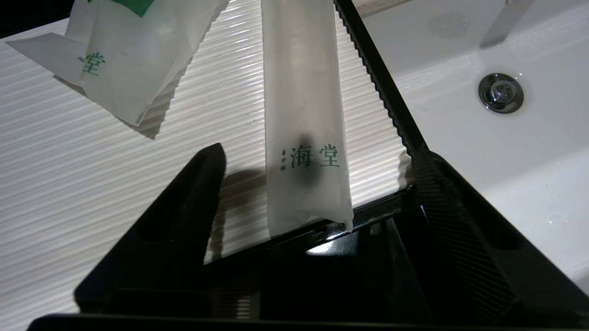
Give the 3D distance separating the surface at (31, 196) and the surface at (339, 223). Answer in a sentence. The straight-line distance between the surface at (31, 196) and the surface at (339, 223) is 13.9 cm.
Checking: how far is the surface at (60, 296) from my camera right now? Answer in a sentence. The image puts the surface at (60, 296) at a depth of 12.5 cm.
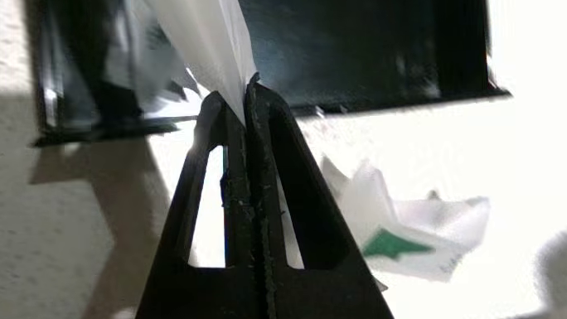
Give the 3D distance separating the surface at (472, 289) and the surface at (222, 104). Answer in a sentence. The straight-line distance between the surface at (472, 289) and the surface at (222, 104) is 23.9 cm.
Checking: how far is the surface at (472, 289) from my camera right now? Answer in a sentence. The image puts the surface at (472, 289) at a depth of 31.2 cm.
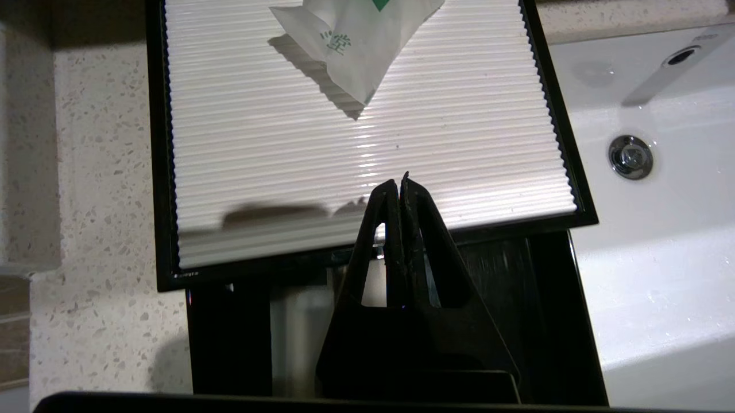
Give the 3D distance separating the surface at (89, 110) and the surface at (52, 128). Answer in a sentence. The straight-line distance between the surface at (89, 110) and the surface at (52, 128) is 2.4 cm.
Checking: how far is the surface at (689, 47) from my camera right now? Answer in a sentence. The image puts the surface at (689, 47) at a depth of 35.8 cm.
